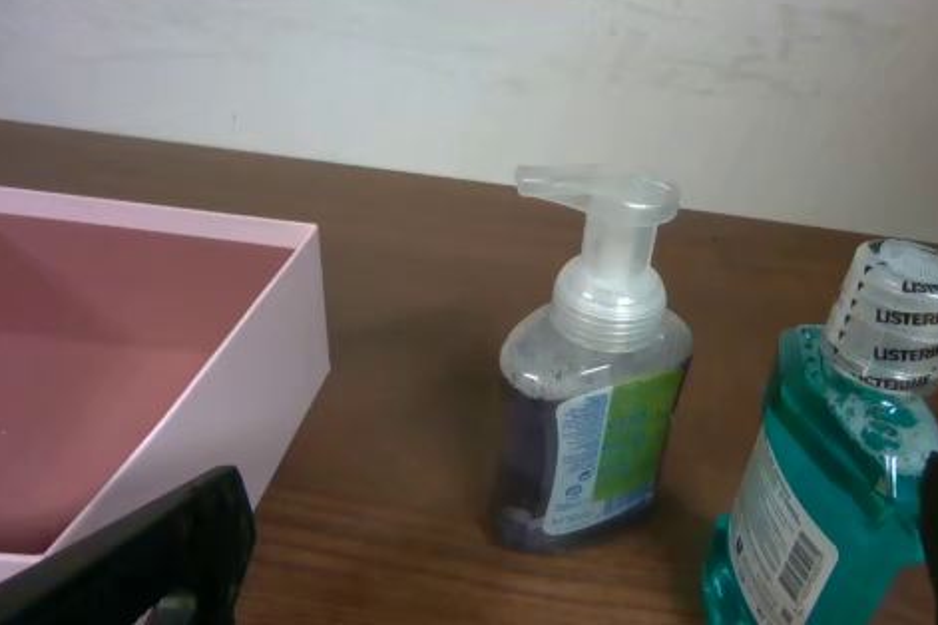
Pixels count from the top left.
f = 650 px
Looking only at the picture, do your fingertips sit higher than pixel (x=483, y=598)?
Yes.
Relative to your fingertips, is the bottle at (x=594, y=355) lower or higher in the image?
Higher.
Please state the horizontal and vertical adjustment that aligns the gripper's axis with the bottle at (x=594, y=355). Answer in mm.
12 mm right, 55 mm down.
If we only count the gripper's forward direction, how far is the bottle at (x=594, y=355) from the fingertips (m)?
0.126 m.
